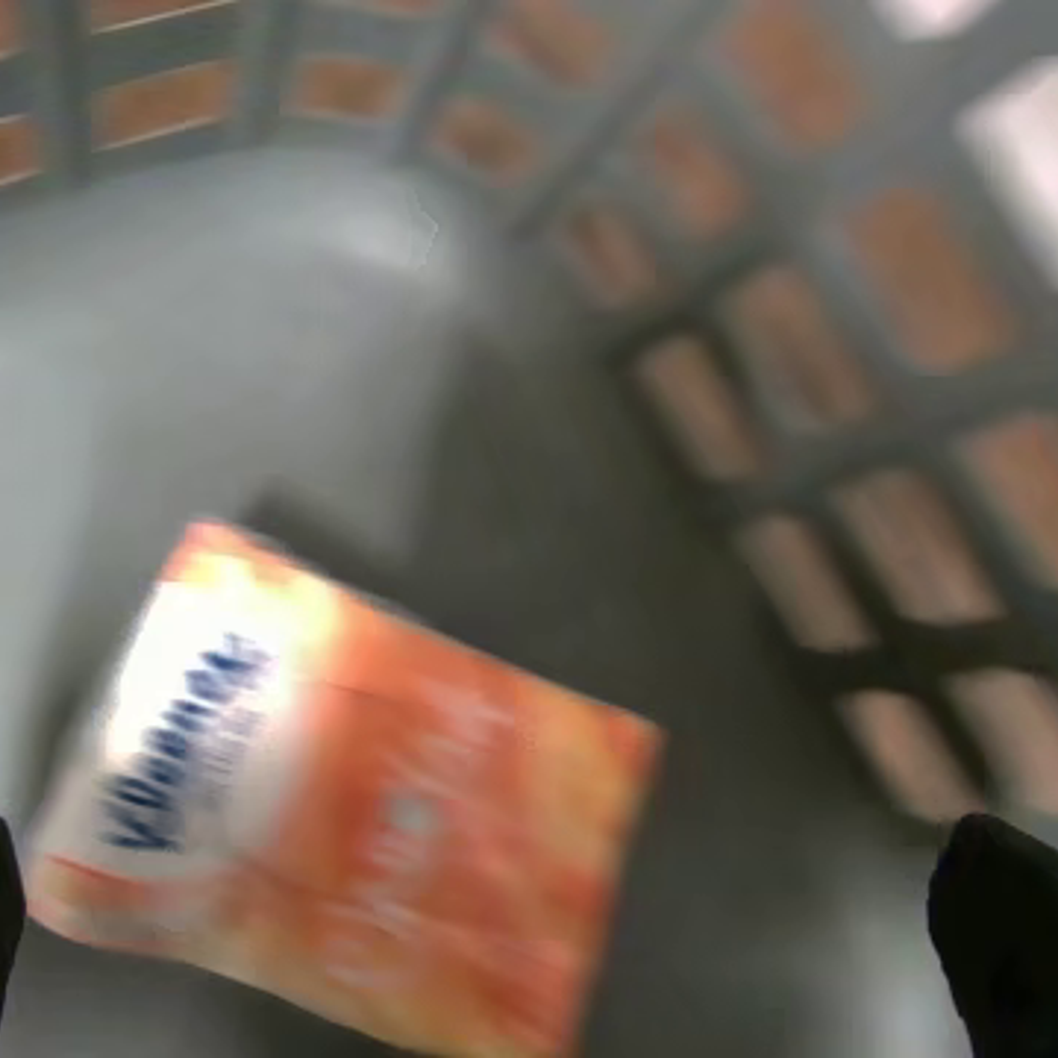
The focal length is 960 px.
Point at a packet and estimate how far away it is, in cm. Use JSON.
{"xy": [339, 812], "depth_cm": 12.6}
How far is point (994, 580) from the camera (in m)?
0.142
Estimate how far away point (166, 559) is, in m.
0.152
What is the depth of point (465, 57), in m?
0.160
